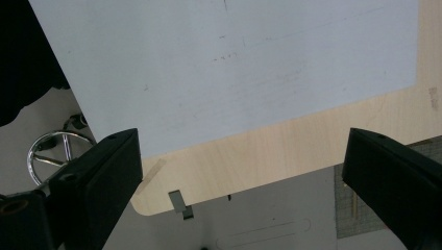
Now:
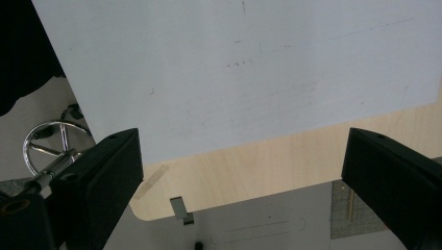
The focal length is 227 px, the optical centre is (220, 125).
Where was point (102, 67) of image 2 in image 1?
[99, 66]
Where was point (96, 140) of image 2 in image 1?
[95, 136]
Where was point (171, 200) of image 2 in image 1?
[169, 194]
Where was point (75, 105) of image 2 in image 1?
[77, 116]
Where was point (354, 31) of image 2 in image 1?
[330, 22]
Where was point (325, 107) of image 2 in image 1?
[310, 95]
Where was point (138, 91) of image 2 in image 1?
[132, 87]
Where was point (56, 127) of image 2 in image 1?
[59, 138]
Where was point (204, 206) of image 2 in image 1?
[202, 199]
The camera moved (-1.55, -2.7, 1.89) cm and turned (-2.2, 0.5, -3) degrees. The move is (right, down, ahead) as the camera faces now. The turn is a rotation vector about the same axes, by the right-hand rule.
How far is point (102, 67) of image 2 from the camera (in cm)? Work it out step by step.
Match in image 1: (99, 66)
Lens distortion: small
With the camera's turn undone = (99, 66) rotated by (2.2, -0.5, 3) degrees = (99, 50)
Shift in y = 50 - 67 = -17 px
Pixels from centre = 50 - 125 = -75 px
Depth = (focal length * move down - pixels from centre * move ahead) / shift = (227 * (-2.7) - (-75) * 1.89) / (-17) = (-612.9 - (-141.75)) / (-17) = -471.15 / (-17) = 27.7 cm
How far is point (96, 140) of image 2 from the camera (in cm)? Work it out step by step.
Match in image 1: (95, 136)
Lens distortion: small
With the camera's turn undone = (95, 136) rotated by (2.2, -0.5, 3) degrees = (92, 121)
Shift in y = 121 - 140 = -19 px
Pixels from centre = 121 - 125 = -4 px
Depth = (focal length * move down - pixels from centre * move ahead) / shift = (227 * (-2.7) - (-4) * 1.89) / (-19) = (-612.9 - (-7.56)) / (-19) = -605.34 / (-19) = 31.9 cm
